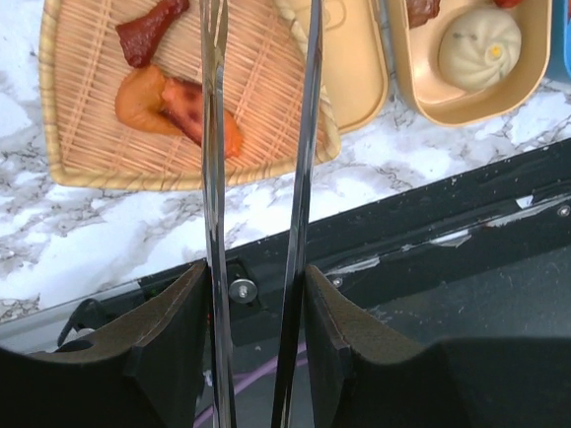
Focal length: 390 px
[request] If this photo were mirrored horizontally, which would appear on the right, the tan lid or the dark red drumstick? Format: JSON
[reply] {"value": "the dark red drumstick"}
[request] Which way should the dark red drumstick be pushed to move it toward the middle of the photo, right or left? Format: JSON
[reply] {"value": "right"}
